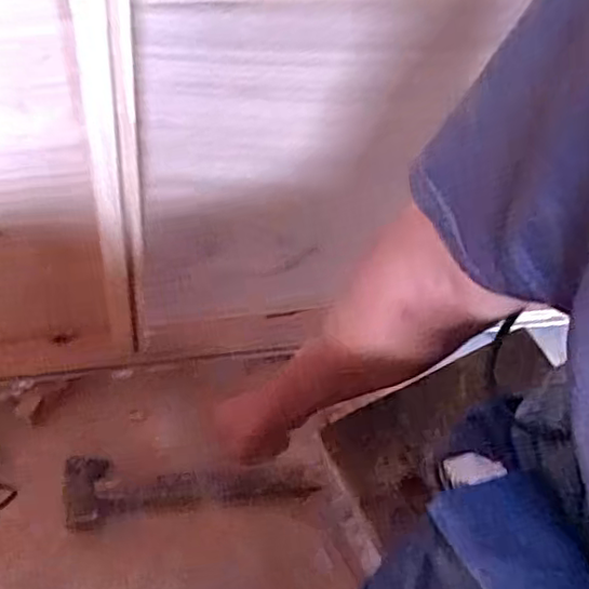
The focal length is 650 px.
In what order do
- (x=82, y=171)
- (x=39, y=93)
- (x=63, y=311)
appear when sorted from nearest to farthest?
1. (x=39, y=93)
2. (x=82, y=171)
3. (x=63, y=311)

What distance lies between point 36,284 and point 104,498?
0.842 feet

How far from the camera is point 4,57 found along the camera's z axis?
20.71 inches

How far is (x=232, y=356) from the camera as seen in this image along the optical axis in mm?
836

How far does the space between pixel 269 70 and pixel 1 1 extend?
0.21 m

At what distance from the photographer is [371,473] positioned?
1.738ft

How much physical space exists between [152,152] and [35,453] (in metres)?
0.40

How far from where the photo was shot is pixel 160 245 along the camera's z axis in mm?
705

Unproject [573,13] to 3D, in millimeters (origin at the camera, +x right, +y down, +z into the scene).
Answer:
(86, -83, 250)

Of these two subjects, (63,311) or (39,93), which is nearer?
(39,93)

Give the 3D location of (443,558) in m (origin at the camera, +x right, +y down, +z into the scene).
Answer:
(0.079, 0.143, 0.341)

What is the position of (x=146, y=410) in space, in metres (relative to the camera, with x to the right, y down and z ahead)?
(-0.194, 0.152, 0.818)

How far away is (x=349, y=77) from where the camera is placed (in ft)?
2.06

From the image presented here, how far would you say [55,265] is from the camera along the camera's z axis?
0.69 metres

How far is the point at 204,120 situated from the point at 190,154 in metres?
0.04

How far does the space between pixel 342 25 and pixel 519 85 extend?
0.33 m

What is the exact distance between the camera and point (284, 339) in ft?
2.80

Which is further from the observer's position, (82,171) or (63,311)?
(63,311)

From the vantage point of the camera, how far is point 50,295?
0.72m

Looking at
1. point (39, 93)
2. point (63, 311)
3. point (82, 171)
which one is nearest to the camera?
point (39, 93)

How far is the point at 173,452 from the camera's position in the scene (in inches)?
32.65

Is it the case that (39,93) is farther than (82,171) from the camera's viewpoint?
No

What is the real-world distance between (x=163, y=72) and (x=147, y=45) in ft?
0.08
